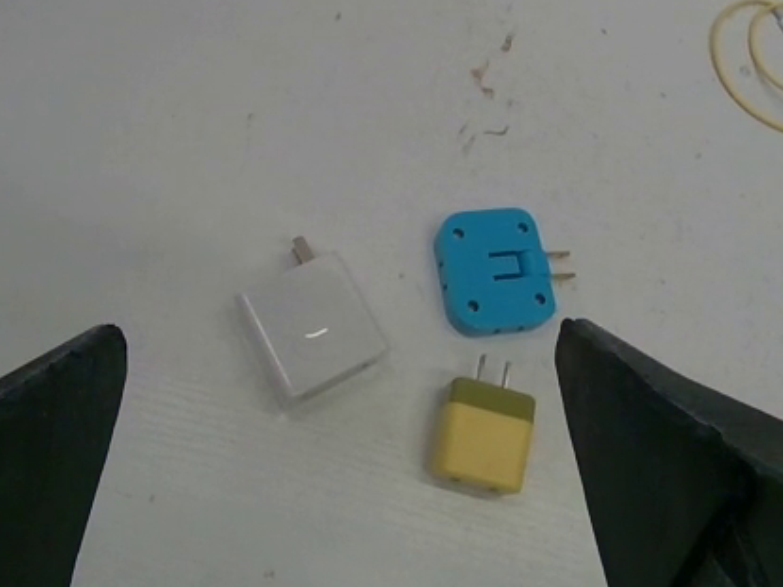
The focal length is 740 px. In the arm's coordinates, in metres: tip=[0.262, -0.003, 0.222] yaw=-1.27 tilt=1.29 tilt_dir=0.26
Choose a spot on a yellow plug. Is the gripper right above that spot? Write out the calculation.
Yellow plug: pixel (487, 421)
Where the gripper would land: (303, 461)
Offset right in the picture ~ 0.081 m
Offset up in the picture ~ 0.015 m
Picture right, in the arm's axes = (cos(yaw), sin(yaw)) = (cos(-1.27), sin(-1.27)) = (0.296, -0.955)
Picture up, in the arm's axes = (-sin(yaw), cos(yaw)) = (0.955, 0.296)
Move = offset right * picture right + offset up * picture up = 0.081 * (0.296, -0.955) + 0.015 * (0.955, 0.296) = (0.038, -0.073) m
Target = tip + move = (0.262, -0.003) + (0.038, -0.073) = (0.300, -0.076) m
Length of the move = sqrt(0.038**2 + (-0.073)**2) = 0.082 m
Lined up (within 0.02 m)? 0.082 >= 0.02, so no
